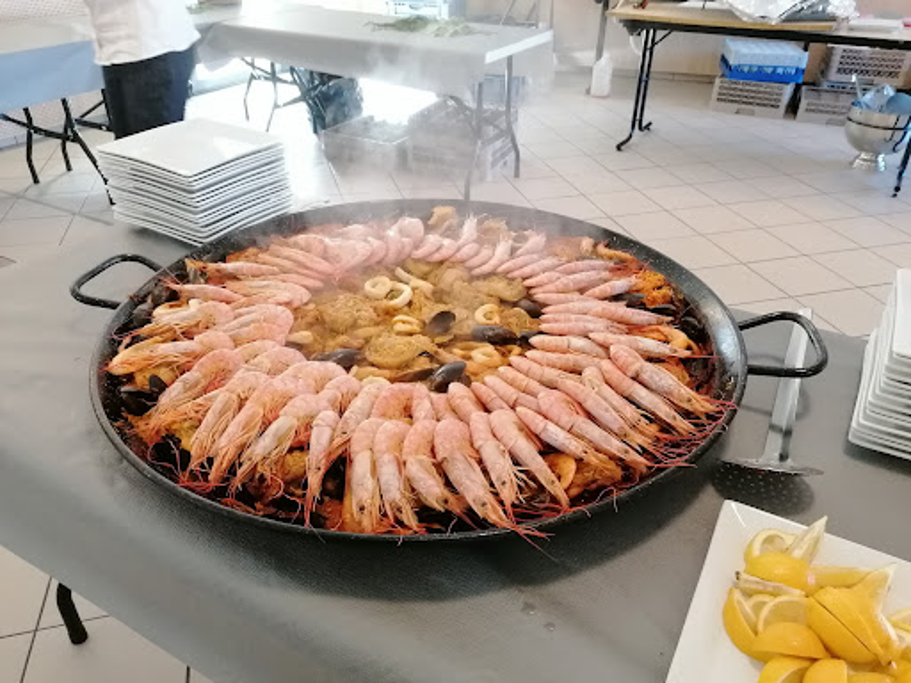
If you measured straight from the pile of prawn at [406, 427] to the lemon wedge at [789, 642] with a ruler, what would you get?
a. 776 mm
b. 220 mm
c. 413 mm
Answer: c
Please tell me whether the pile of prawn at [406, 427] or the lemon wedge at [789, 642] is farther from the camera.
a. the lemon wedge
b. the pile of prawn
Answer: b
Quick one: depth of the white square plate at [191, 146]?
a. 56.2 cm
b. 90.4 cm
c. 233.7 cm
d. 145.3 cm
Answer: d
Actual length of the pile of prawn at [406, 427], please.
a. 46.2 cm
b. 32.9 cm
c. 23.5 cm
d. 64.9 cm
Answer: d
